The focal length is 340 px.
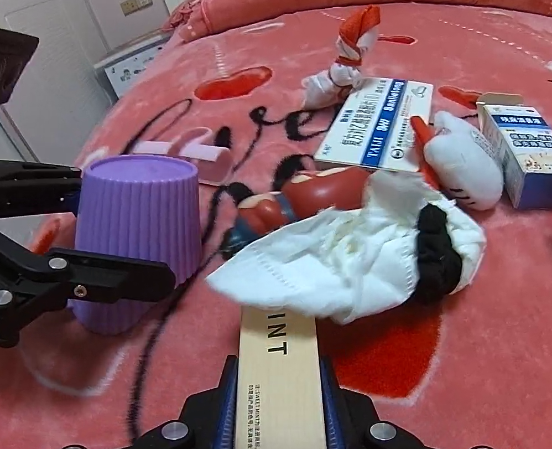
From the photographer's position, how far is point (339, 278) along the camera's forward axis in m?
0.108

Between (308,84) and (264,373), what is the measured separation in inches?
8.34

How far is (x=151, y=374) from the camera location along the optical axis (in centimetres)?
12.1

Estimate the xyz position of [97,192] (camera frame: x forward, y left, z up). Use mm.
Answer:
(129, 74, 16)

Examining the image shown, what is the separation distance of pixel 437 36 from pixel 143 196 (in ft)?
1.561

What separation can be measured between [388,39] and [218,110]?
26.9cm

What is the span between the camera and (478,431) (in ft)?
0.264

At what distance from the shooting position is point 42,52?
101.4cm

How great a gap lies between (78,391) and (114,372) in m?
0.022

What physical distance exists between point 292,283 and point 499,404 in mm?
83

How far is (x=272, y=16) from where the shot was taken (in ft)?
2.196

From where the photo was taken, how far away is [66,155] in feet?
3.687

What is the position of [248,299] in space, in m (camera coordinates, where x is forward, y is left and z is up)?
(0.103, 0.009, -0.023)

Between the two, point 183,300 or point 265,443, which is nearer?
point 265,443

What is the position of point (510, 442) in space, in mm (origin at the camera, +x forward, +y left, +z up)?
(74, -78, -66)

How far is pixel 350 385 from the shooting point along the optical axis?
0.342 ft

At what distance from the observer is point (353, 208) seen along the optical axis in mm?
135

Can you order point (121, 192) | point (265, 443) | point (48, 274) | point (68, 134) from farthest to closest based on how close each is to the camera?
point (68, 134) > point (121, 192) > point (48, 274) > point (265, 443)

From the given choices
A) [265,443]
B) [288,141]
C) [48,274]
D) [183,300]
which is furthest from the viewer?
[288,141]

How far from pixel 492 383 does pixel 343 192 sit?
0.307 ft

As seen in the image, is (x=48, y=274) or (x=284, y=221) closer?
(x=48, y=274)

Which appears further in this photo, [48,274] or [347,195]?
[347,195]

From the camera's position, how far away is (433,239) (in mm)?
108
